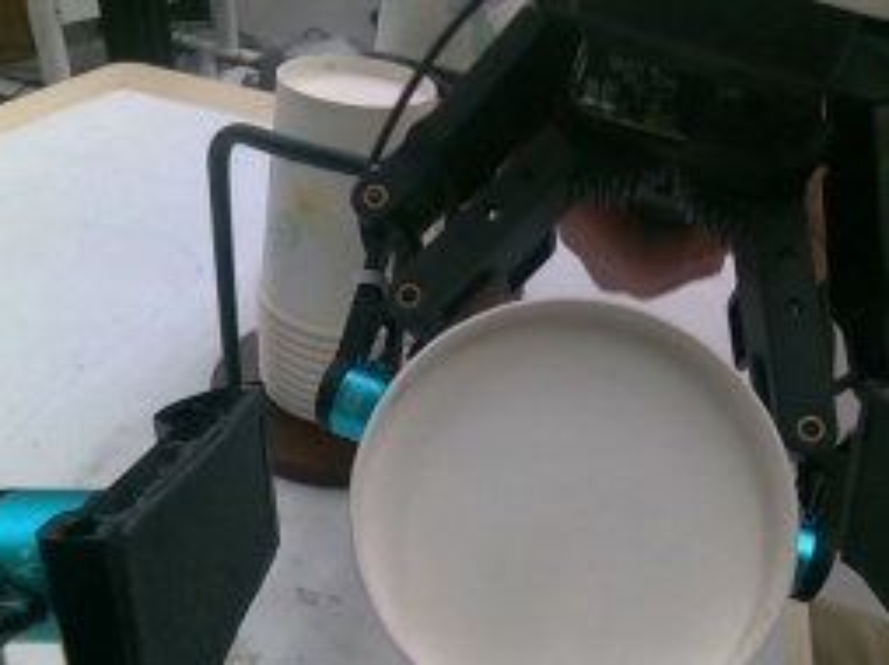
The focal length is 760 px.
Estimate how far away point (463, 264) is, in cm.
14.9
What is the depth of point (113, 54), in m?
1.288
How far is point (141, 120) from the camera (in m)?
0.546
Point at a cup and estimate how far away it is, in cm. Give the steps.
Pixel: (575, 509)
Edge pixels: (351, 519), (796, 519)
Apparent size = 796 − 351 = 445 px
Actual size ≈ 5.2 cm
Depth = focal length × actual size ÷ apparent size = 760 × 5.2 ÷ 445 = 8.9 cm
